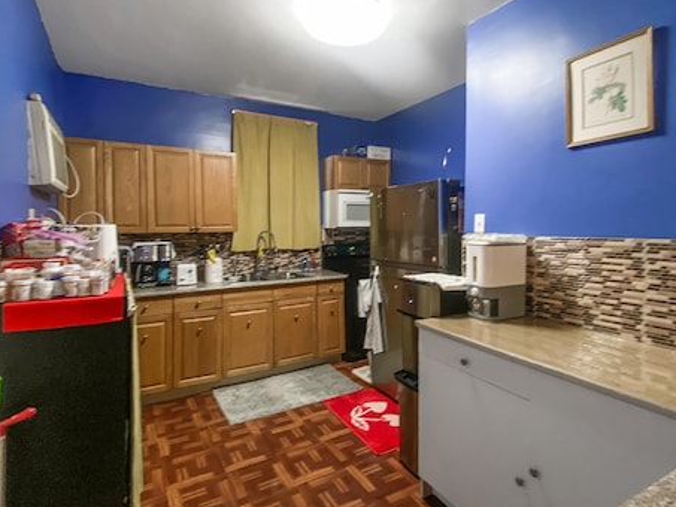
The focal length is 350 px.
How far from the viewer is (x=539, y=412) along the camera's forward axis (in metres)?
1.31

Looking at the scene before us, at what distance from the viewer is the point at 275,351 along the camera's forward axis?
336 cm

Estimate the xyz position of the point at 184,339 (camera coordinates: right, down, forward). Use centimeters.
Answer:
(-126, 69, 297)

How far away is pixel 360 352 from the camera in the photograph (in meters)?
3.76

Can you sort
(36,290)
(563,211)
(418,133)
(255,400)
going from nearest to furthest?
(36,290), (563,211), (255,400), (418,133)

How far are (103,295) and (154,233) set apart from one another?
2108mm

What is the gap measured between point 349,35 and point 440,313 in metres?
1.75

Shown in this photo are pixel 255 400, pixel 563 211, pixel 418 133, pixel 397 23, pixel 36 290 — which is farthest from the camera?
pixel 418 133

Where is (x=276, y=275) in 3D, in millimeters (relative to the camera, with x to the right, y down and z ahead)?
(-654, 218, 3835)

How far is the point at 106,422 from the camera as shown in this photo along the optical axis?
1.33 metres

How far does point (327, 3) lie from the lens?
192 cm

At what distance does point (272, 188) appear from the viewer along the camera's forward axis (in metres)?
3.77

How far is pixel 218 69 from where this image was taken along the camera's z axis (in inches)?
114

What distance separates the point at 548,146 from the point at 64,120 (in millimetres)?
3696

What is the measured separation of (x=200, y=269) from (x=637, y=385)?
3333 mm

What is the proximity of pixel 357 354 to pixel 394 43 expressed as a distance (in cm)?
285

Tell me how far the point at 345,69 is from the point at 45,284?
257cm

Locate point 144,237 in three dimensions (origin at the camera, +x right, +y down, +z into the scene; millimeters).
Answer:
(-1804, -158, 3319)

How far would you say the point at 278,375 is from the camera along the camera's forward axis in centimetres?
342

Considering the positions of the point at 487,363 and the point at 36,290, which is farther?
the point at 487,363

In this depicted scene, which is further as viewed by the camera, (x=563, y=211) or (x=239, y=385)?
(x=239, y=385)

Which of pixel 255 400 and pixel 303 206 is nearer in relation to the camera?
pixel 255 400

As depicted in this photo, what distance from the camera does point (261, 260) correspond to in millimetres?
3843
